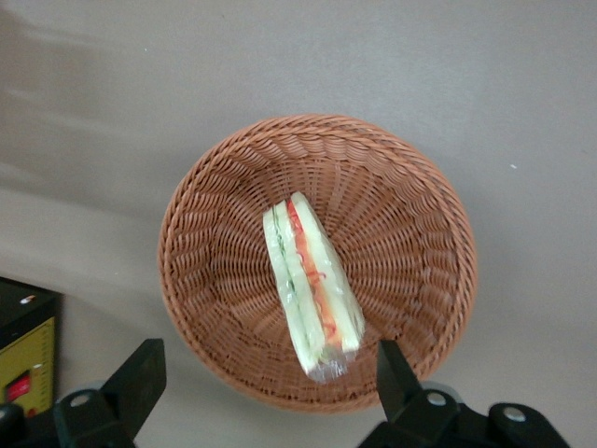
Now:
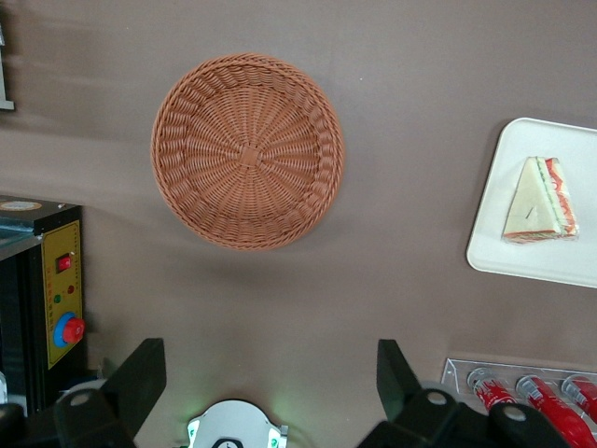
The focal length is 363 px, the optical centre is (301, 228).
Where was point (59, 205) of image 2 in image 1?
[24, 299]
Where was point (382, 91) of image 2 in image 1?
[546, 190]
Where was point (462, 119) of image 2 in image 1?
out of view
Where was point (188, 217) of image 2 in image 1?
[206, 350]
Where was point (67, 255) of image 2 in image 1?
[27, 373]
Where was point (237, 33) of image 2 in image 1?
[317, 72]
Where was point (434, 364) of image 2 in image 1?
out of view
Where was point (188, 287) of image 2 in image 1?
[197, 421]
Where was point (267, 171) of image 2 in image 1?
hidden
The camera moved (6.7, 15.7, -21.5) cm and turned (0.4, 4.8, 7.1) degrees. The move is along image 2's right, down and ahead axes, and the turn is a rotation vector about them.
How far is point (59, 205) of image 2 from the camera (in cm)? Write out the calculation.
Same point in image 1: (24, 299)
Lens distortion: small
With the camera's turn undone = (24, 299) rotated by (-0.4, -4.8, -7.1) degrees = (-16, 345)
Parallax in y = 345 - 205 = 140 px
Pixels from centre = 345 - 228 = 117 px
Depth = (focal length · move down - pixels from centre · move ahead) / parallax = (363 · 15.7 - 117 · (-21.5)) / 140 = (5699.1 - (-2515.5)) / 140 = 8214.6 / 140 = 58.7 cm
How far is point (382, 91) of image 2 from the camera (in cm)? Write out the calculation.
Same point in image 1: (546, 190)
Lens distortion: small
With the camera's turn undone = (546, 190) rotated by (-0.4, -4.8, -7.1) degrees = (498, 168)
Parallax in x = 498 - 382 = 116 px
Pixels from centre = 498 - 301 = 197 px
Depth = (focal length · move right - pixels from centre · move ahead) / parallax = (363 · 6.7 - 197 · (-21.5)) / 116 = (2432.1 - (-4235.5)) / 116 = 6667.6 / 116 = 57.5 cm
